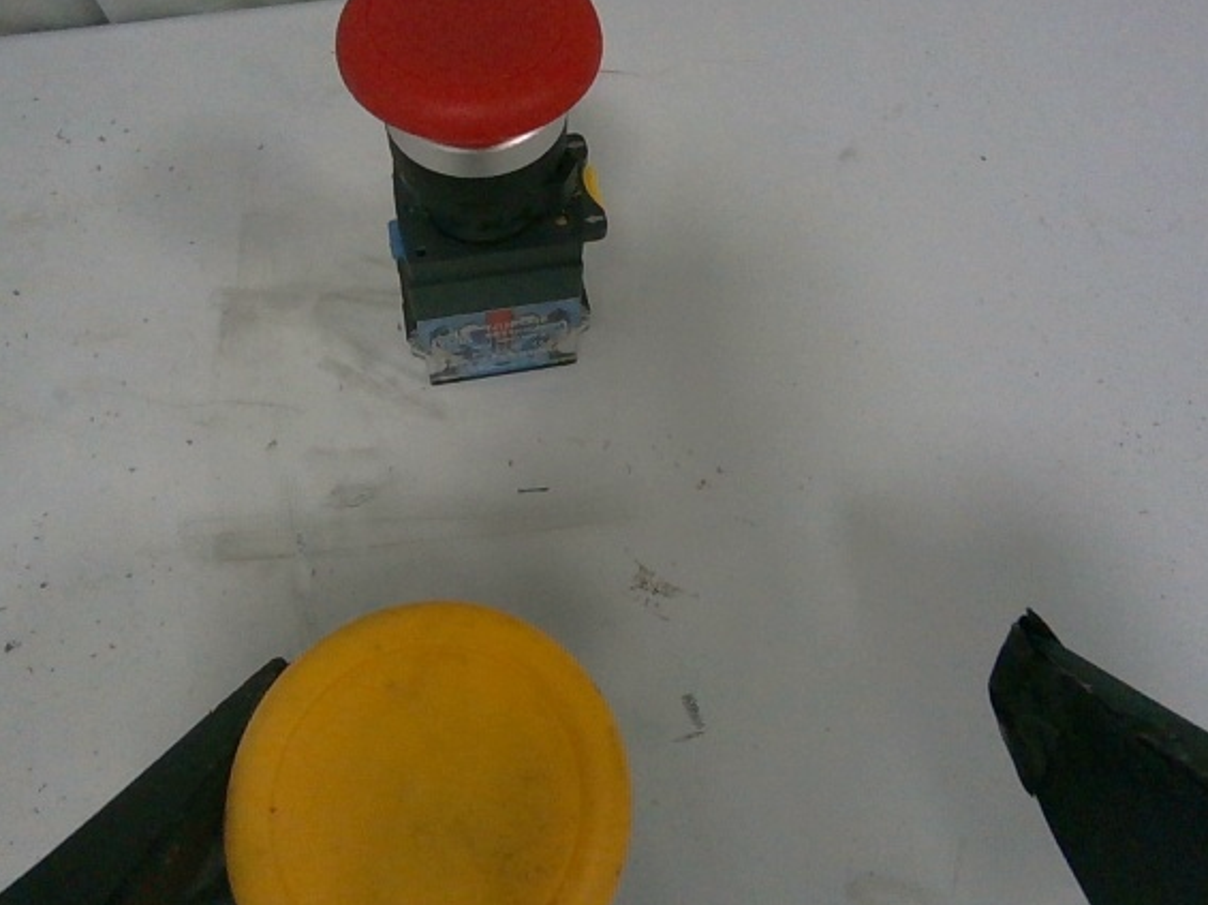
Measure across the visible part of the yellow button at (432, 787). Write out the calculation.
Real size ~ 3.6 cm
Opposite edges: (229, 787), (629, 787)
Size in the image = 629 - 229 = 400 px
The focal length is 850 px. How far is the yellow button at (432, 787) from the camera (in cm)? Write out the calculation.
Depth = focal length * real size / size in the image = 850 * 3.6 / 400 = 7.7 cm
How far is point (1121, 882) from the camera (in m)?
0.082
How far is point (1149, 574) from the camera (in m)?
0.169
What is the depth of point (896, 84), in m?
0.221
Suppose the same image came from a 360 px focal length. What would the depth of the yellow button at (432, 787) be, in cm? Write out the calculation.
Depth = focal length * real size / size in the image = 360 * 3.6 / 400 = 3.2 cm
